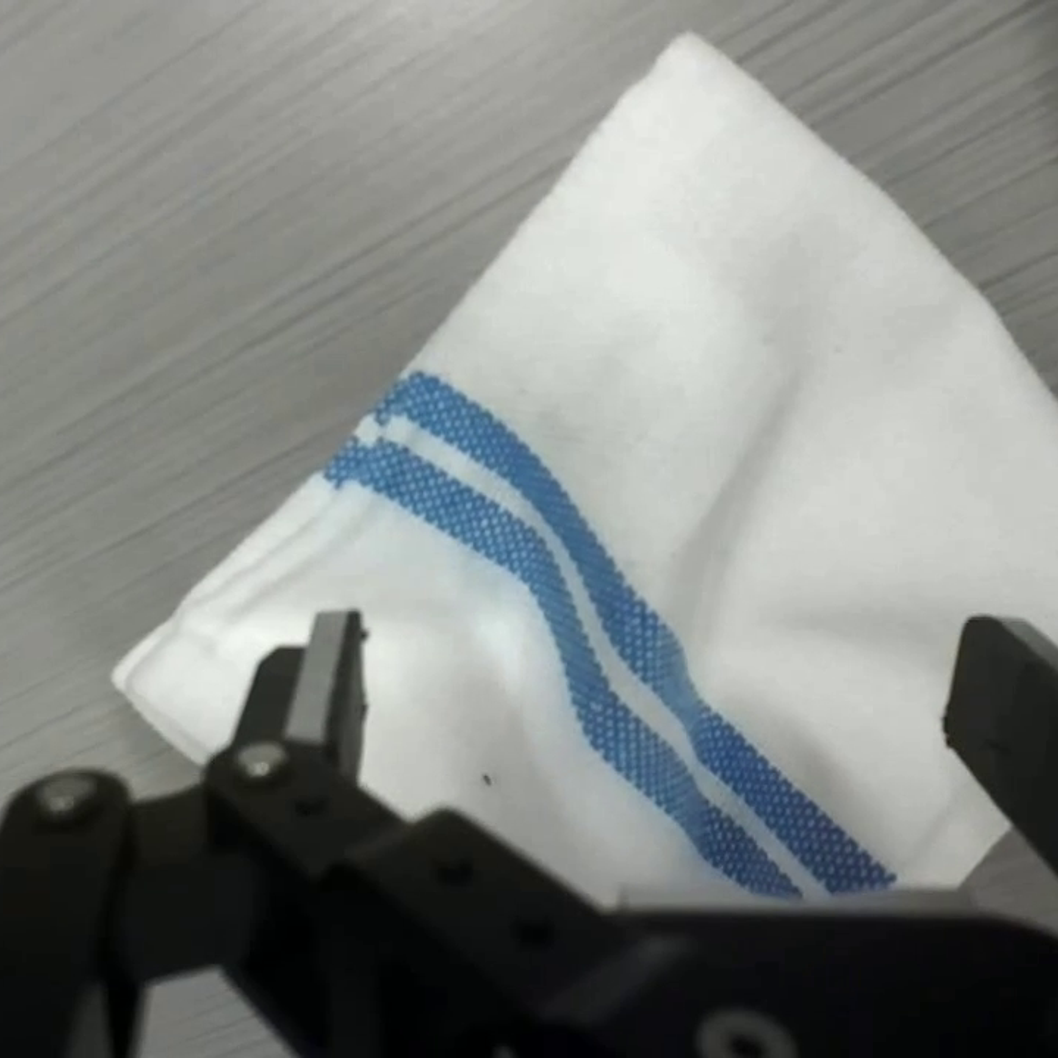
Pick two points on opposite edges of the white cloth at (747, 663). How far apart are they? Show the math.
True size ≈ 14.6 cm
Edge pixels: (411, 365), (974, 864)
Size in pixels = √((974 - 411)² + (864 - 365)²) = 752 px
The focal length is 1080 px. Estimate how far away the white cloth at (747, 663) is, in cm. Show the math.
Depth = focal length × true size / size in pixels = 1080 × 14.6 / 752 = 21.0 cm
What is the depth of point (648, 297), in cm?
19.0
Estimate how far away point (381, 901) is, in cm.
9.0
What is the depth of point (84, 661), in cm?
24.5
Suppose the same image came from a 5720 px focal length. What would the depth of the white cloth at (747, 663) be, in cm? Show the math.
Depth = focal length × true size / size in pixels = 5720 × 14.6 / 752 = 111.1 cm
